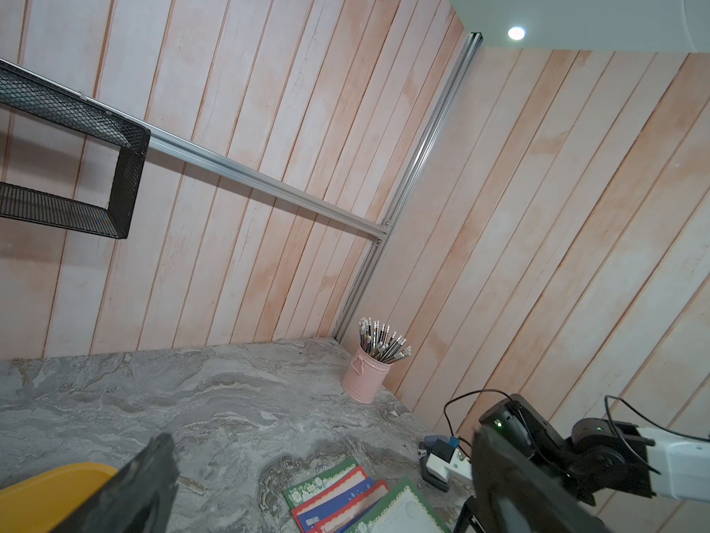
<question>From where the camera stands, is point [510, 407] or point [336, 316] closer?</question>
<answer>point [510, 407]</answer>
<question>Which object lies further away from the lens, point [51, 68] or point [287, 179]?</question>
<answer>point [287, 179]</answer>
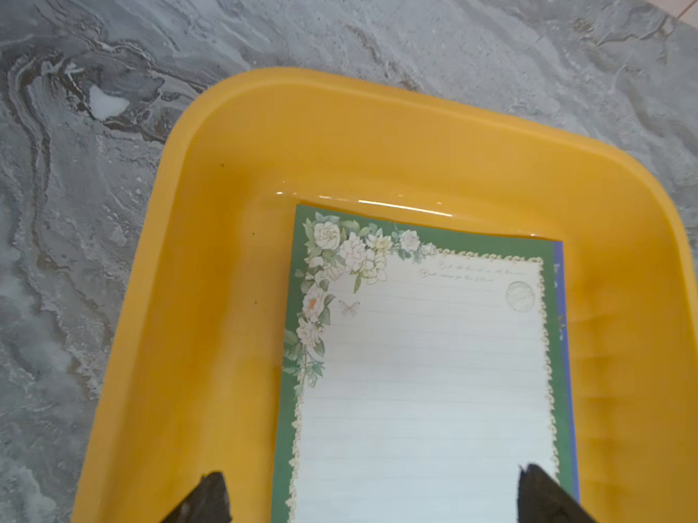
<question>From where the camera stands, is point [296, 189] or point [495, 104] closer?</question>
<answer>point [296, 189]</answer>
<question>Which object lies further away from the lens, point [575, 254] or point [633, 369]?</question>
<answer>point [575, 254]</answer>
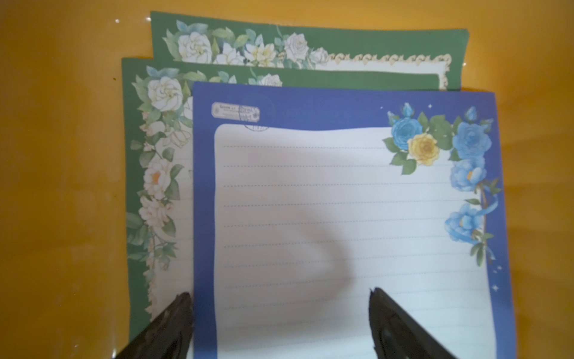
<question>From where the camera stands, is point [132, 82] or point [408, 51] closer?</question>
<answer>point [132, 82]</answer>
